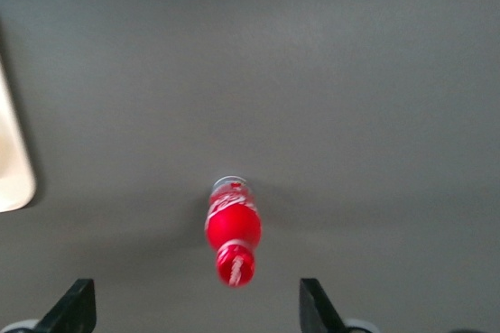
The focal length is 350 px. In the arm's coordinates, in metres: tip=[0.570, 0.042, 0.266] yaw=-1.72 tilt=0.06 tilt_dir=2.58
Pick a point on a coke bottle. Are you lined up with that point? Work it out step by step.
Coke bottle: pixel (234, 223)
Going straight down, the gripper lands at: (213, 170)
Offset right in the image ≈ 0.022 m
Offset up in the image ≈ -0.016 m
Image right, in the arm's axes = (cos(yaw), sin(yaw)) = (cos(-1.72), sin(-1.72)) = (-0.149, -0.989)
Image up, in the arm's axes = (-sin(yaw), cos(yaw)) = (0.989, -0.149)
Move = offset right × image right + offset up × image up = 0.022 × (-0.149, -0.989) + (-0.016) × (0.989, -0.149) = (-0.019, -0.019) m
Goal = tip + move = (0.570, 0.042) + (-0.019, -0.019) = (0.551, 0.023) m
Length of the move = √((-0.019)² + (-0.019)²) = 0.027 m
Lined up (within 0.02 m)? 0.027 ≥ 0.02, so no
